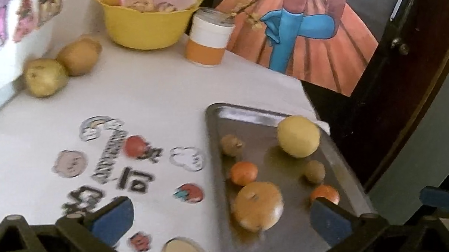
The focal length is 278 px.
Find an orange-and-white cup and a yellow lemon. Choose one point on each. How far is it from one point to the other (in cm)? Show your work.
Orange-and-white cup: pixel (208, 38), depth ≈ 50.7 cm
Yellow lemon: pixel (298, 136), depth ≈ 35.2 cm
Difference across the image ≈ 22.3 cm
Depth difference = 50.7 - 35.2 = 15.5 cm
Total distance = √(difference across the image² + depth difference²) = √(22.3² + 15.5²) = 27.2 cm
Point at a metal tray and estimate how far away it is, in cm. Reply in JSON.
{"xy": [342, 168], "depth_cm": 36.7}
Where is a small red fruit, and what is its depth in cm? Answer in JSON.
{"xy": [135, 145], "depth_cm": 28.5}
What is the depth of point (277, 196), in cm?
25.0
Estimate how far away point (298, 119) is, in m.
0.363
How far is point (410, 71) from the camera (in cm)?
81.6
